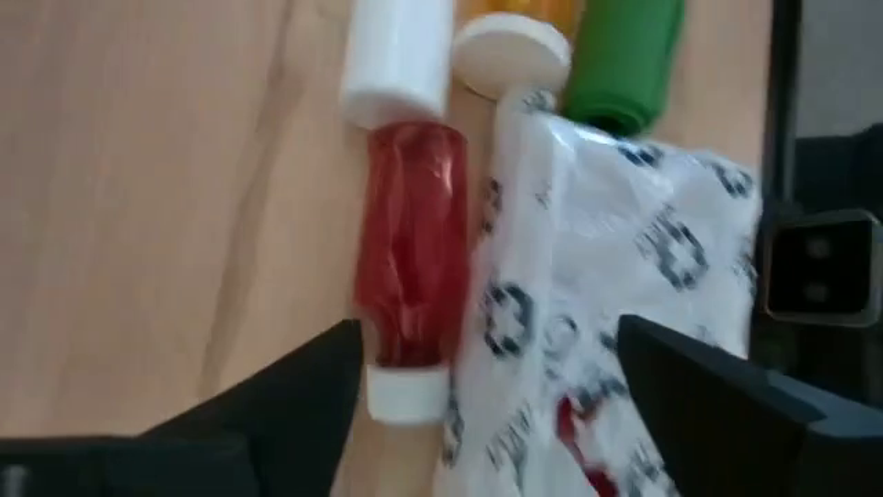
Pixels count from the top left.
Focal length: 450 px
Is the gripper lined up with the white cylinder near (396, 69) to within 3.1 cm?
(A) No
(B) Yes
A
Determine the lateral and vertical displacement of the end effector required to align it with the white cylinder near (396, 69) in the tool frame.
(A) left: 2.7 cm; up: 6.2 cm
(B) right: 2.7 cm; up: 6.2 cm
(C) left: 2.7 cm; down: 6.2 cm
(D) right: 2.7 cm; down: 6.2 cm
A
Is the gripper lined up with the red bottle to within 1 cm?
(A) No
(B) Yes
A
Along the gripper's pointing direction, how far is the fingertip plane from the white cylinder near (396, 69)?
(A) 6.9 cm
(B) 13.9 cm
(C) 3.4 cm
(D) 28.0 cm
A
